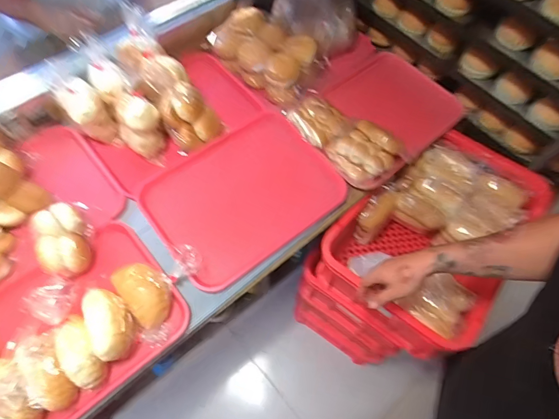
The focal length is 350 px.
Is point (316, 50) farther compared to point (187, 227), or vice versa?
point (316, 50)

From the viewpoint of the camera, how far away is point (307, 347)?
4.609ft

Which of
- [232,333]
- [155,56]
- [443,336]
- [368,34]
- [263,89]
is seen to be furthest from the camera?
[232,333]

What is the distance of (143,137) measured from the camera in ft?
2.65

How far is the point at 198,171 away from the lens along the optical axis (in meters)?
0.86

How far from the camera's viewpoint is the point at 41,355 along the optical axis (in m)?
0.58

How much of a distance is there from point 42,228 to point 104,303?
0.672 ft

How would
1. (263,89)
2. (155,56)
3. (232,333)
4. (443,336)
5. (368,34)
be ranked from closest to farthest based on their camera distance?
(443,336) < (155,56) < (263,89) < (368,34) < (232,333)

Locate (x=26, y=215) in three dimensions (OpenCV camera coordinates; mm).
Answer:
(-542, 14, 760)

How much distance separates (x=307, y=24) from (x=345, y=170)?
443 mm

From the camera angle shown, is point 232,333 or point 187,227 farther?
point 232,333

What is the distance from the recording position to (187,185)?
860mm

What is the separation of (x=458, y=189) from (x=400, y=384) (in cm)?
83.3

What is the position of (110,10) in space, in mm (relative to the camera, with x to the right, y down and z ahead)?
(-504, -592, 1088)

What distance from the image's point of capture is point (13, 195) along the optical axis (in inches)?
28.98

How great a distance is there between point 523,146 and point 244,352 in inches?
45.64

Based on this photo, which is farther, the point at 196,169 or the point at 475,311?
the point at 196,169

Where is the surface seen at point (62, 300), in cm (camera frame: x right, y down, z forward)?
(-36.0, 15.3, 58.3)

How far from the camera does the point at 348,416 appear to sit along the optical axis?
4.250 feet

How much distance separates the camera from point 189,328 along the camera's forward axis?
69.6 centimetres

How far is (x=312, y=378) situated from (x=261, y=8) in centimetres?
128.7

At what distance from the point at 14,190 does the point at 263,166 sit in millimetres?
531

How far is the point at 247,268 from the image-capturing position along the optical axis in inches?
34.29
